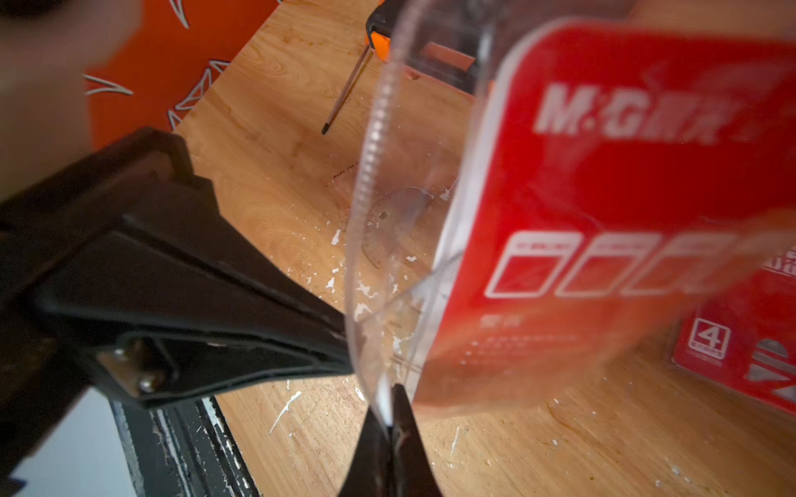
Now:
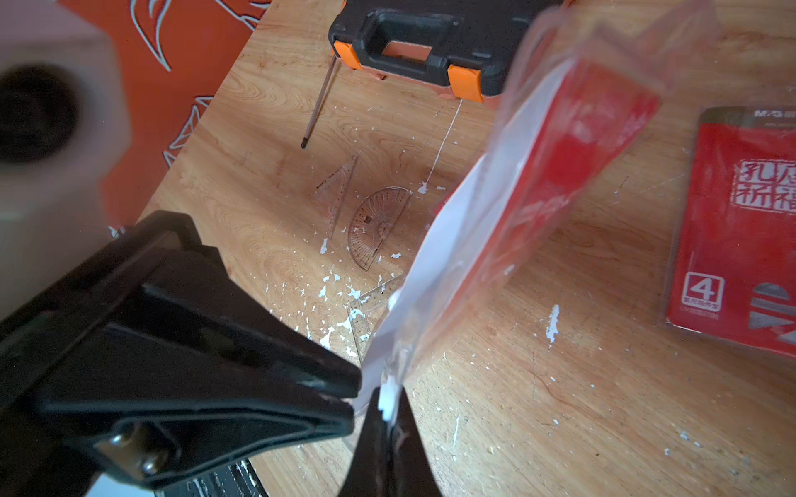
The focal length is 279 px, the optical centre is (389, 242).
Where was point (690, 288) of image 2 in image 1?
[698, 334]
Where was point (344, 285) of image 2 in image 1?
[354, 279]
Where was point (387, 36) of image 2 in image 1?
[426, 37]
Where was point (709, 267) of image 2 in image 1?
[718, 317]
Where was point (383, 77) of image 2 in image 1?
[416, 77]
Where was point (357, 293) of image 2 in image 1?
[366, 289]
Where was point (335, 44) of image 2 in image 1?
[372, 34]
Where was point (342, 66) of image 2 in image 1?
[373, 57]
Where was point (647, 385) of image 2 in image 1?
[646, 419]
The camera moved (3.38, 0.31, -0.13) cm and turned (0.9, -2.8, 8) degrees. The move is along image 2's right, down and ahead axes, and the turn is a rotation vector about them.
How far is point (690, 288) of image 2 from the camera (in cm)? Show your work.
Match in image 1: (698, 334)
Lens distortion: small
Without the rotation = (698, 334) rotated by (-0.9, 2.8, -8) degrees = (743, 297)
Parallax in x = 743 - 690 = 53 px
Pixels from centre = 743 - 389 = 354 px
Depth = (focal length × move right - pixels from centre × move ahead) / parallax = (279 × 3.38 - 354 × (-0.13)) / 53 = (943.02 - (-46.02)) / 53 = 989.04 / 53 = 18.7 cm
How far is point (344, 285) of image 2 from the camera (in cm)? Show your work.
Match in image 1: (354, 279)
Lens distortion: small
Without the rotation = (354, 279) rotated by (-0.9, 2.8, -8) degrees = (373, 287)
Parallax in x = 373 - 344 = 29 px
Pixels from centre = 373 - 389 = -16 px
Depth = (focal length × move right - pixels from centre × move ahead) / parallax = (279 × 3.38 - (-16) × (-0.13)) / 29 = (943.02 - 2.08) / 29 = 940.94 / 29 = 32.4 cm
